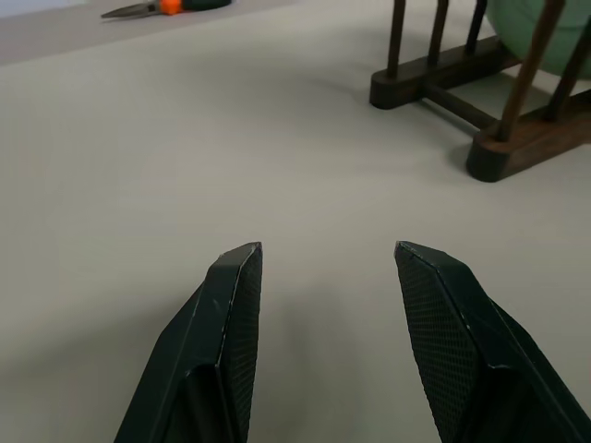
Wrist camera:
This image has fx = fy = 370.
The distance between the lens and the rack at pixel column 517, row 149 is 19.2 centimetres.
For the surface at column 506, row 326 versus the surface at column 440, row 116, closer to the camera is the surface at column 506, row 326.
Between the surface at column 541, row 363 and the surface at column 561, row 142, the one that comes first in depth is the surface at column 541, row 363.
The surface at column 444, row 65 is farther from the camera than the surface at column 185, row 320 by 19.5 centimetres.
